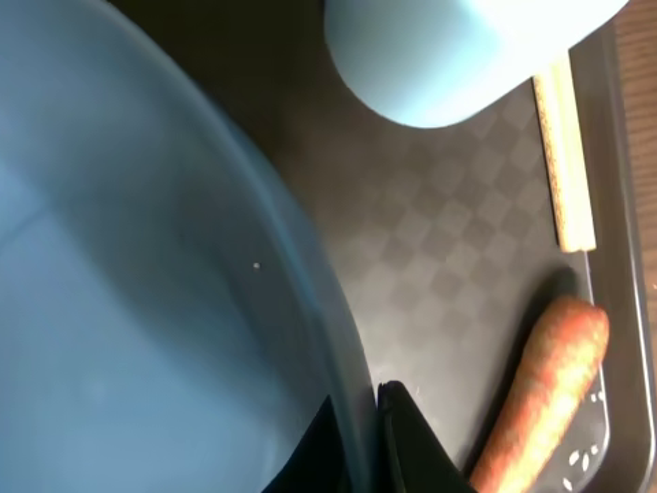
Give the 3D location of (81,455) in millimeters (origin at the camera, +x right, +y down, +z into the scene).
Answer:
(-67, 57, 126)

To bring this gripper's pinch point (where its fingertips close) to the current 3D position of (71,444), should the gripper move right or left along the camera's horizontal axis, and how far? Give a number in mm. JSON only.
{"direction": "left", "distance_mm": 77}

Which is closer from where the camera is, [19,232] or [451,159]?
[19,232]

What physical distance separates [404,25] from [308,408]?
97mm

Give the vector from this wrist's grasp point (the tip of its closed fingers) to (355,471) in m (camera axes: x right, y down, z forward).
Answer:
(-0.003, -0.002, -0.032)

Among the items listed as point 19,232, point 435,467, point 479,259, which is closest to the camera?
point 435,467

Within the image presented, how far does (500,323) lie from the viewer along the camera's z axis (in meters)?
0.183

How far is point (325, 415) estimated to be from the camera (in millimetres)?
79

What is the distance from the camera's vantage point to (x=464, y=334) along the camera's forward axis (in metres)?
0.182

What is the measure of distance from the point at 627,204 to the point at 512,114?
58mm

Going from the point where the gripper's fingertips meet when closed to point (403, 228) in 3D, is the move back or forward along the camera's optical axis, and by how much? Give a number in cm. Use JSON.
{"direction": "forward", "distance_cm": 7.8}

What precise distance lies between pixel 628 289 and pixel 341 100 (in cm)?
14.0

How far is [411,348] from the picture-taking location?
181 millimetres

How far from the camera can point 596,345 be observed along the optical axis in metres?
0.160

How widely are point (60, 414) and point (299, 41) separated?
0.139m

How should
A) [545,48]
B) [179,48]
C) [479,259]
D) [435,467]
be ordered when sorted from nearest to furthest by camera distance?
[435,467], [545,48], [179,48], [479,259]

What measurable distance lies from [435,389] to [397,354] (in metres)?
0.024

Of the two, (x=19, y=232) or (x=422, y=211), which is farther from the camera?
(x=422, y=211)

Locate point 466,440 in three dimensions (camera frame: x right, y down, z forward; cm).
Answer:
(6.0, 8.5, 18.9)

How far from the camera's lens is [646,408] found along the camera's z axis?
0.182 meters

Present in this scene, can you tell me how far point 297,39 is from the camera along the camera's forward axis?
160 millimetres

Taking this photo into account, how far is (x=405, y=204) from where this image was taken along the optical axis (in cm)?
17.2

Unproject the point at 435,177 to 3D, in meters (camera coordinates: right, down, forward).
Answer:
(0.042, -0.027, 0.171)

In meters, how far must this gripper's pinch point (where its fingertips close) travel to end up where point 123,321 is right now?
0.069

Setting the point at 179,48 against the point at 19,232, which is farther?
the point at 179,48

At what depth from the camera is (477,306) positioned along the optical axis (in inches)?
7.12

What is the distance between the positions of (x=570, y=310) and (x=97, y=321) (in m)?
0.161
